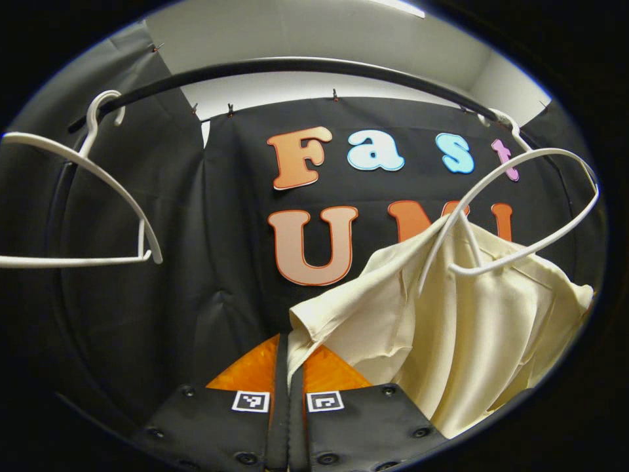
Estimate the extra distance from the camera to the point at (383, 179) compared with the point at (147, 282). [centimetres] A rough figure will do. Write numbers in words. thirty-two centimetres
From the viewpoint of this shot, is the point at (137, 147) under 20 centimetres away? nope
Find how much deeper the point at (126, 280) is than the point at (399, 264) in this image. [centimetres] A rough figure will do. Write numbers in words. twenty centimetres
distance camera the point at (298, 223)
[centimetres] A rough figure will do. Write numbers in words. seventy-seven centimetres
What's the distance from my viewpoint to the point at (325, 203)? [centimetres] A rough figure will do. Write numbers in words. seventy-six centimetres
